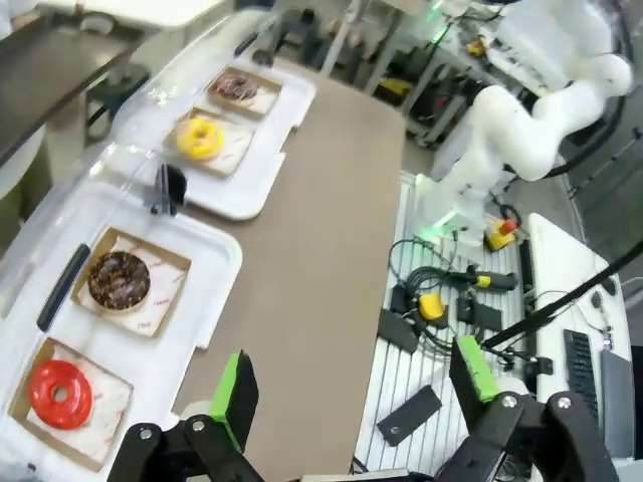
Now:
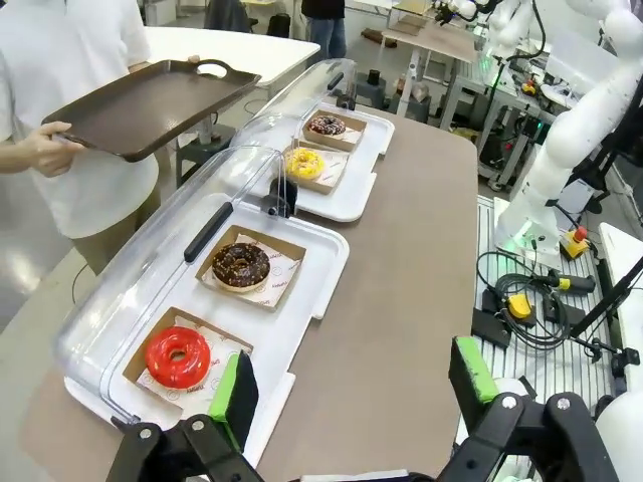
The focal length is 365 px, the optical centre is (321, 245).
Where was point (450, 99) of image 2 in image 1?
[386, 50]
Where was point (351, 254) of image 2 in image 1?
[244, 262]
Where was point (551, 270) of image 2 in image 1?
[471, 266]
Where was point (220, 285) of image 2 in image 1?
[97, 306]
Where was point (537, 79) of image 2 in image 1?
[483, 42]
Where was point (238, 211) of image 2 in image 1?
[118, 207]
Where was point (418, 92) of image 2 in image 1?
[353, 37]
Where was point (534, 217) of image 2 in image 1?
[460, 207]
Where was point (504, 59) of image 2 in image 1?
[453, 18]
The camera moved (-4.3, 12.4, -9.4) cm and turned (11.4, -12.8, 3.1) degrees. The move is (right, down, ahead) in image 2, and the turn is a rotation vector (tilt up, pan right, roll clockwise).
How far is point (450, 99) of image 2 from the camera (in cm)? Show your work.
Match in image 1: (386, 50)
Lens distortion: too large to triangulate
Depth ~ 203.8 cm
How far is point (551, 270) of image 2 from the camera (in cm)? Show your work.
Match in image 1: (471, 266)
Lens distortion: too large to triangulate
Depth ~ 85.2 cm
